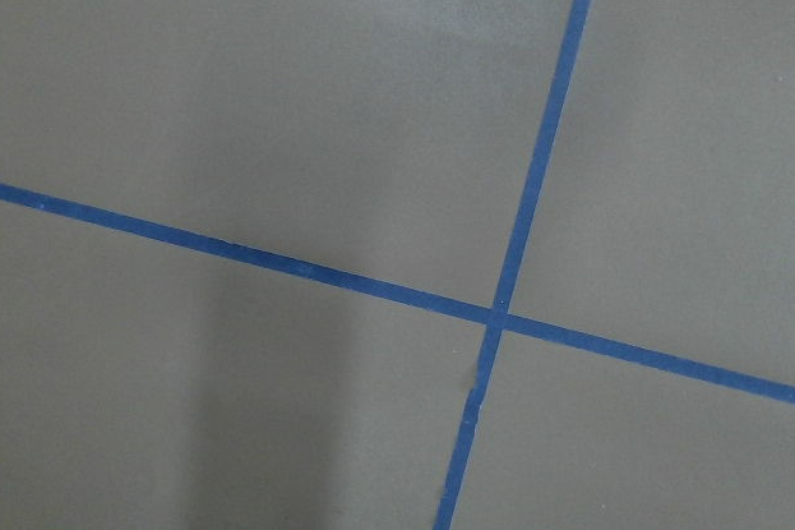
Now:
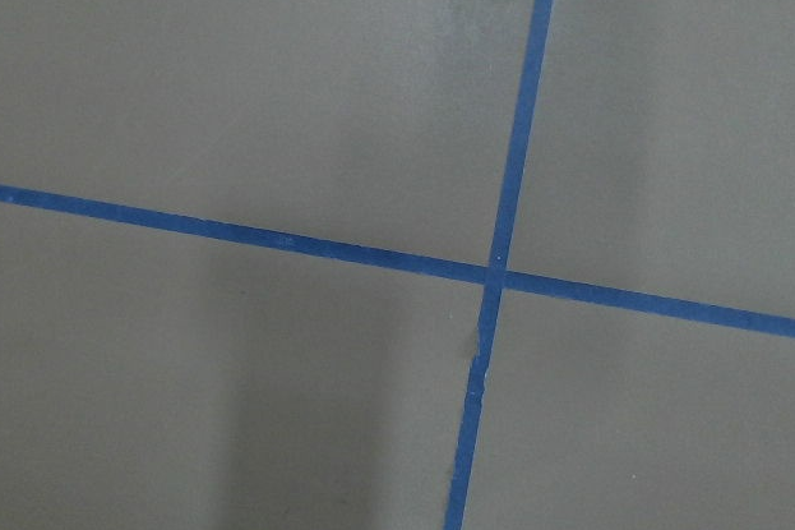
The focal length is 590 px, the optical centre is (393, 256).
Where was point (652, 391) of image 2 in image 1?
[627, 432]
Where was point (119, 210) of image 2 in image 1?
[148, 226]
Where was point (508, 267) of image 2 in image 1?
[510, 311]
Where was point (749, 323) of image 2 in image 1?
[719, 379]
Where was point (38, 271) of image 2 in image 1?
[65, 277]
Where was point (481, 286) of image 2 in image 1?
[483, 326]
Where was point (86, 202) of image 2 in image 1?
[116, 216]
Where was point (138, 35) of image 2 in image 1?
[177, 59]
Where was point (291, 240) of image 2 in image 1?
[310, 269]
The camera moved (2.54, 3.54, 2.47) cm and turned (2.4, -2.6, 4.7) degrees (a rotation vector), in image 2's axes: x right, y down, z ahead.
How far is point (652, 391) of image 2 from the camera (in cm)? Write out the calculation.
In image 1: (627, 432)
Lens distortion: small
Corrected for the turn = (627, 432) rotated by (-2.4, 2.6, -4.7) degrees = (677, 441)
Parallax in y = 441 - 391 = 50 px
Pixels from centre = 441 - 256 = 185 px
Depth = (focal length * move down - pixels from centre * move ahead) / parallax = (590 * 3.54 - 185 * 2.47) / 50 = (2088.6 - 456.95) / 50 = 1631.65 / 50 = 32.6 cm
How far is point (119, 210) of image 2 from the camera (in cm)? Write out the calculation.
In image 1: (148, 226)
Lens distortion: small
Corrected for the turn = (148, 226) rotated by (-2.4, 2.6, -4.7) degrees = (178, 270)
Parallax in y = 270 - 210 = 60 px
Pixels from centre = 270 - 256 = 14 px
Depth = (focal length * move down - pixels from centre * move ahead) / parallax = (590 * 3.54 - 14 * 2.47) / 60 = (2088.6 - 34.58) / 60 = 2054.02 / 60 = 34.2 cm
